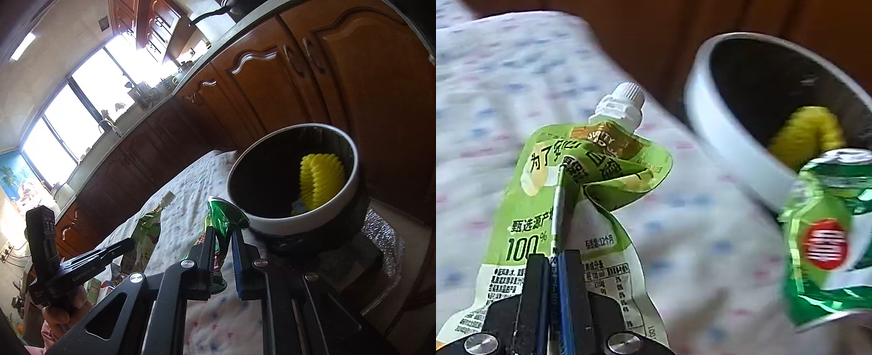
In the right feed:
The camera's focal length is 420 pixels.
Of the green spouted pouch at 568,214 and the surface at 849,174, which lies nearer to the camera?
The green spouted pouch at 568,214, it seems.
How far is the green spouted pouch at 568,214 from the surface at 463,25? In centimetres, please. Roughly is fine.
roughly 25cm
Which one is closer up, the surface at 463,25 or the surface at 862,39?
The surface at 463,25 is in front.
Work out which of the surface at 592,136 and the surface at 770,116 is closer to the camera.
The surface at 592,136, I think.
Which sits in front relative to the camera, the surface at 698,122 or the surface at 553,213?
I'd say the surface at 553,213.
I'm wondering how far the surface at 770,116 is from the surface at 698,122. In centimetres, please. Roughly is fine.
My estimate is 16cm.
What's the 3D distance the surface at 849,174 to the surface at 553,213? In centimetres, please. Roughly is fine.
Estimated: 15cm.
